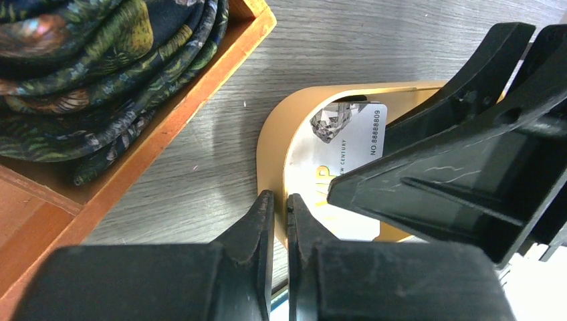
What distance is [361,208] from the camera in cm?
13.9

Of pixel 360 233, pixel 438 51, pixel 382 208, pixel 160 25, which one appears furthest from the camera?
pixel 438 51

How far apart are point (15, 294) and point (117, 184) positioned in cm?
3.8

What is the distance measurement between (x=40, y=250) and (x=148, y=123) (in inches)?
1.84

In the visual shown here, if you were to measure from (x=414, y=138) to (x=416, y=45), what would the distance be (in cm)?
11.2

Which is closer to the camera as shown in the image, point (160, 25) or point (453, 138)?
point (160, 25)

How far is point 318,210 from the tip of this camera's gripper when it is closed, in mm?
42

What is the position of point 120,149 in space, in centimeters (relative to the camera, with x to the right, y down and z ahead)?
(-4.8, -0.4, 8.5)

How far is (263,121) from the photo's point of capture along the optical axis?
0.540 feet

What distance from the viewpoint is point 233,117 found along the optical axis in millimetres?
153

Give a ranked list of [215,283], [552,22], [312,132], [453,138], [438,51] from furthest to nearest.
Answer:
[552,22], [438,51], [312,132], [453,138], [215,283]

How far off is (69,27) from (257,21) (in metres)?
0.059

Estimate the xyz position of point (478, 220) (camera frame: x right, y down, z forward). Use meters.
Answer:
(0.090, 0.027, 0.132)

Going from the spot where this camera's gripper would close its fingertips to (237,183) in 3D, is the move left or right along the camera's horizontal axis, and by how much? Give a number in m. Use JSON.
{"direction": "left", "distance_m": 0.024}

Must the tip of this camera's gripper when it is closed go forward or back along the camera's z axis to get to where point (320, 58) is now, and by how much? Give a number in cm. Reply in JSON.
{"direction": "forward", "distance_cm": 2.7}

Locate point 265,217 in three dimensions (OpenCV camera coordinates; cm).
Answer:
(-0.7, 2.0, 10.3)

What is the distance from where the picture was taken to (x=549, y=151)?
11.0cm

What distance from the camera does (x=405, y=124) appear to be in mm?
158

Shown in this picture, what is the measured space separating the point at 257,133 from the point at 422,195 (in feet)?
0.297

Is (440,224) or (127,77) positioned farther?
(440,224)

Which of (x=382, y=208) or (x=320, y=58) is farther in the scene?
(x=320, y=58)

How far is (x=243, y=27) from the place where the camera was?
3.85 inches

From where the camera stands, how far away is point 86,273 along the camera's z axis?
32mm

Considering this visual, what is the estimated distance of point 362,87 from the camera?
149 mm

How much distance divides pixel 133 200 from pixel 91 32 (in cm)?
9.2

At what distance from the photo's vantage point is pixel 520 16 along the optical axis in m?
0.327

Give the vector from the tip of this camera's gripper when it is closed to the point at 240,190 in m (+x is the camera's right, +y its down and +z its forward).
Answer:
(-0.022, -0.002, 0.018)
